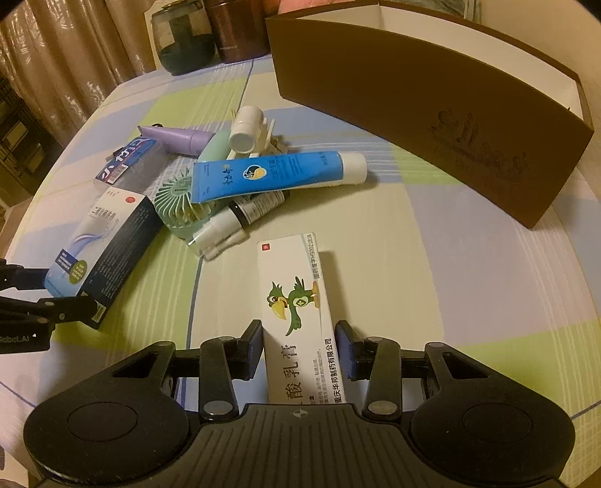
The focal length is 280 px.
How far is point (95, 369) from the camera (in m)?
0.172
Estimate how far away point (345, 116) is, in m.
0.279
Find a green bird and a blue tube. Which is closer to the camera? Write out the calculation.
Green bird: at (299, 297), depth: about 13.9 cm
Blue tube: at (216, 180), depth: about 20.5 cm
Comparison: 13.9 < 20.5
Answer: green bird
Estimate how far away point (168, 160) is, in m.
0.292
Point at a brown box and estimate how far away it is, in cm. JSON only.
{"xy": [460, 94], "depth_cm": 16.1}
